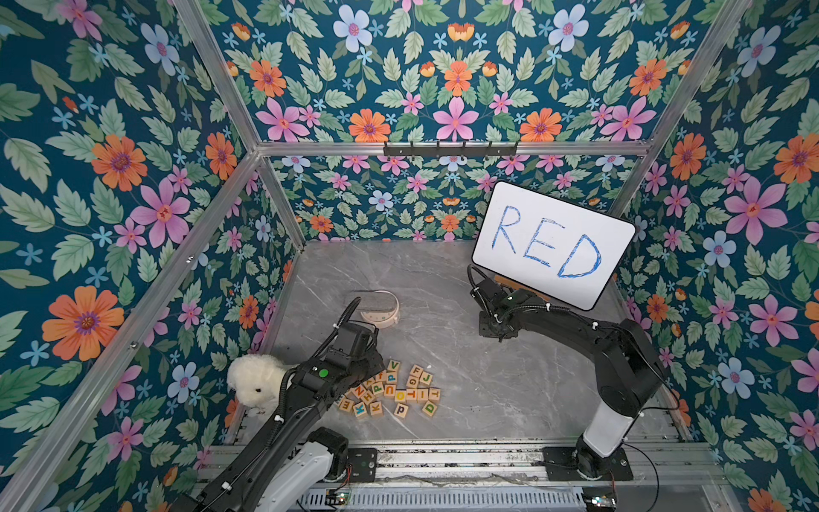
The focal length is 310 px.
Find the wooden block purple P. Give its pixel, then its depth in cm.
(401, 411), 81.0 cm
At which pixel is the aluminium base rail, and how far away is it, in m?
(420, 464), 0.765 m
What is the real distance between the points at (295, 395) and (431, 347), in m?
0.494
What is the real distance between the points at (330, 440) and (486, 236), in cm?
72.1
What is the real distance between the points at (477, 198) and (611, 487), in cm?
89.2
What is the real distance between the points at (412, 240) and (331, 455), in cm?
81.2
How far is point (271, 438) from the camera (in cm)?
45.7
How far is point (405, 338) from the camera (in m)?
0.973
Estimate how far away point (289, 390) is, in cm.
52.0
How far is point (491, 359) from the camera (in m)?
0.931
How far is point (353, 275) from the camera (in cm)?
113.0
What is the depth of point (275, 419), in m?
0.477
